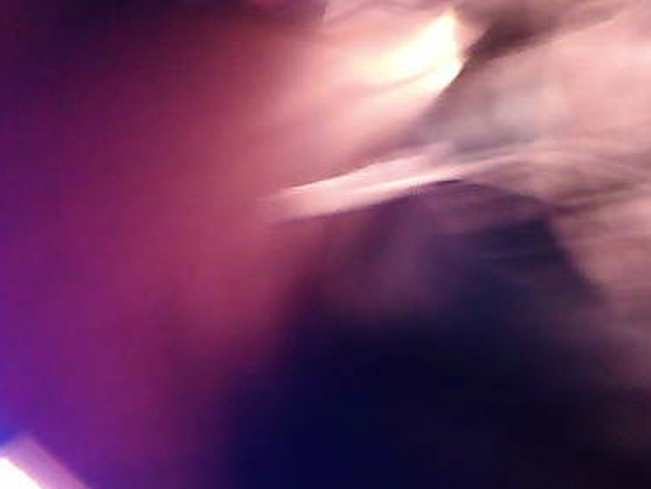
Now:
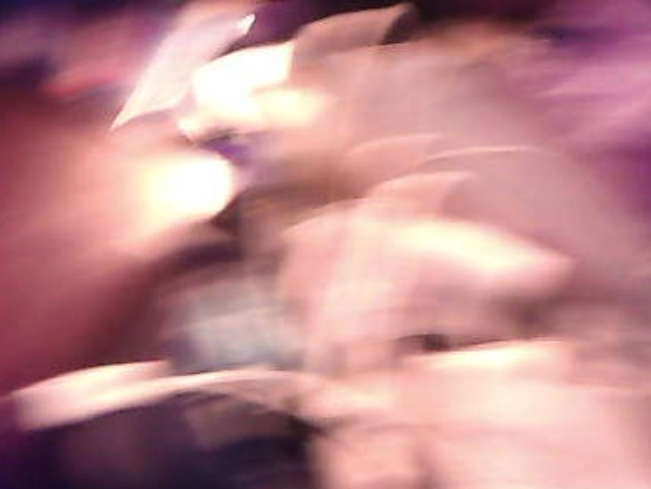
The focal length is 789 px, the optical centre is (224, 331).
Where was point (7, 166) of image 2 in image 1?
[229, 72]
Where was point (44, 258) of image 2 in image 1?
[270, 148]
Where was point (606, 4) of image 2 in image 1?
out of view
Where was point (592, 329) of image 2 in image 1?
out of view
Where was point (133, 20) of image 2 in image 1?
out of view
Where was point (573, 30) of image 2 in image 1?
out of view
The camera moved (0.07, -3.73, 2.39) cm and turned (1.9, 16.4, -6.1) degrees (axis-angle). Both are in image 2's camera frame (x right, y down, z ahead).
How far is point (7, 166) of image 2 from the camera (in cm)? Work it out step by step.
In image 1: (229, 72)
Lens distortion: small
Without the rotation = (229, 72) rotated by (-1.9, -16.4, 6.1) degrees = (26, 82)
Parallax in y = 82 - 166 = -84 px
Pixels from centre = 82 - 331 = -249 px
Depth = (focal length * move down - pixels from centre * move ahead) / parallax = (789 * (-3.73) - (-249) * 2.39) / (-84) = (-2942.97 - (-595.11)) / (-84) = -2347.86 / (-84) = 28.0 cm
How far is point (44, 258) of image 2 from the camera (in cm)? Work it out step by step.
In image 1: (270, 148)
Lens distortion: small
Without the rotation = (270, 148) rotated by (-1.9, -16.4, 6.1) degrees = (60, 166)
Parallax in y = 166 - 258 = -92 px
Pixels from centre = 166 - 331 = -165 px
Depth = (focal length * move down - pixels from centre * move ahead) / parallax = (789 * (-3.73) - (-165) * 2.39) / (-92) = (-2942.97 - (-394.35)) / (-92) = -2548.62 / (-92) = 27.7 cm
